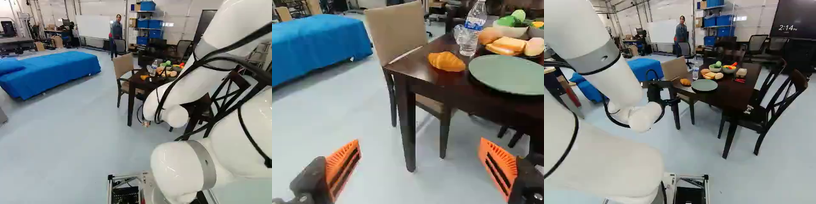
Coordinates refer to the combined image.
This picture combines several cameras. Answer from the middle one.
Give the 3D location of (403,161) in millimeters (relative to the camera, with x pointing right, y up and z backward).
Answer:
(-30, -428, -1074)

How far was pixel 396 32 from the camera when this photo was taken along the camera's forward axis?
0.99 meters

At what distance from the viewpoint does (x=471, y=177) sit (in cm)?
94.7

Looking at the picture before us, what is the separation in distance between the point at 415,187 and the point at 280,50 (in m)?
1.76

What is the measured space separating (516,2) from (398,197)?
5.503ft

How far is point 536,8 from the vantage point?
43.44 inches

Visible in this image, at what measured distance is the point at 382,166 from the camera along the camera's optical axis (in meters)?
1.06

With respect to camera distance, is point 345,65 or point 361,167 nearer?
point 361,167

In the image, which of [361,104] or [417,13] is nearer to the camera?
[417,13]

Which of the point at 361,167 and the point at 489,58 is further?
the point at 361,167

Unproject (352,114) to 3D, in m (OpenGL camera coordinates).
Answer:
(-0.528, -0.118, -1.498)

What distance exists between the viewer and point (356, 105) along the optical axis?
5.251 ft

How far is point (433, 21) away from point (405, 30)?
3.71 m

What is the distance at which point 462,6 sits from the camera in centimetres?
279.8

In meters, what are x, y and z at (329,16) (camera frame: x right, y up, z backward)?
(-1.110, 1.215, -2.329)

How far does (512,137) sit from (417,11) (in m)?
1.21

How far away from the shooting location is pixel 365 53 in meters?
2.30

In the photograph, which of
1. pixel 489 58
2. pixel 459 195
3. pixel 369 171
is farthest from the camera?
pixel 369 171

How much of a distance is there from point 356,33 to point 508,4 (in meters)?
1.69

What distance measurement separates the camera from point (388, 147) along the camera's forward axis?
1.17 meters

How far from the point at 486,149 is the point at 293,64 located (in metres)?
2.08

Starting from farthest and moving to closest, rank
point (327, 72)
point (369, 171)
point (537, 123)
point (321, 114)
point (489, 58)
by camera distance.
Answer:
point (327, 72), point (321, 114), point (369, 171), point (489, 58), point (537, 123)

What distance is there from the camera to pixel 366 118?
1.44 metres
